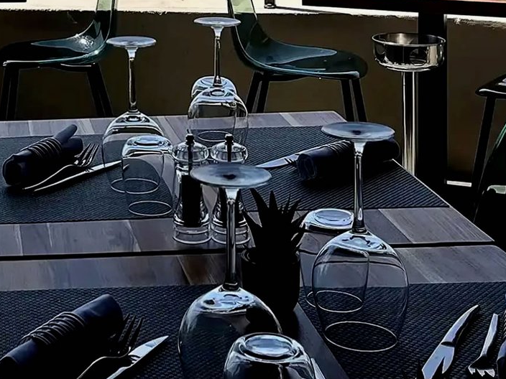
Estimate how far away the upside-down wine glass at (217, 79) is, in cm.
256.8
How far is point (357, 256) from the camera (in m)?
1.603
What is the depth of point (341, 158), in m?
2.352
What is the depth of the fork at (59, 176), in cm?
247.7
